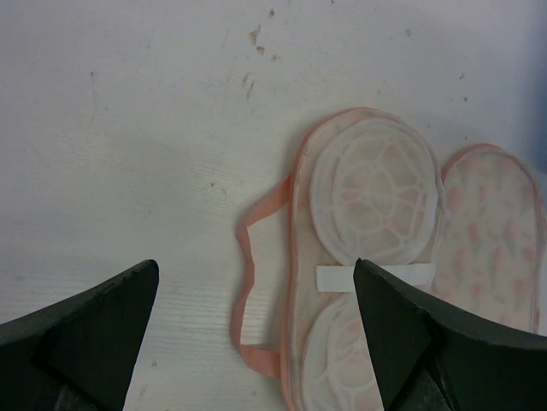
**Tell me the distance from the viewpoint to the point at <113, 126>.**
25.9 cm

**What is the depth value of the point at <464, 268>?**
39.5 cm

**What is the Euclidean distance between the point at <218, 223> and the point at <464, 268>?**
30.0 cm

